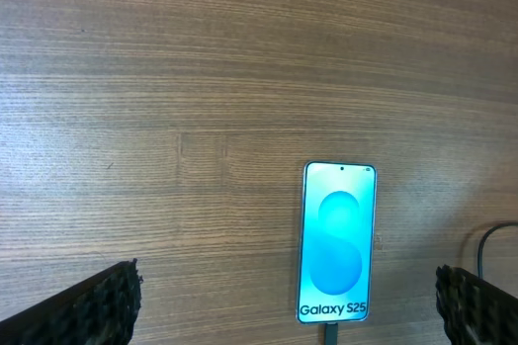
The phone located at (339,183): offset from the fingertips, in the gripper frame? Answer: Right: 0.041m, down: 0.069m and forward: 0.187m
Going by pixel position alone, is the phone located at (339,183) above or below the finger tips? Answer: Above
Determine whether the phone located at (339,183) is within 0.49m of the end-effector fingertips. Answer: Yes
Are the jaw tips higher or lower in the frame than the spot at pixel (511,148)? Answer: Lower
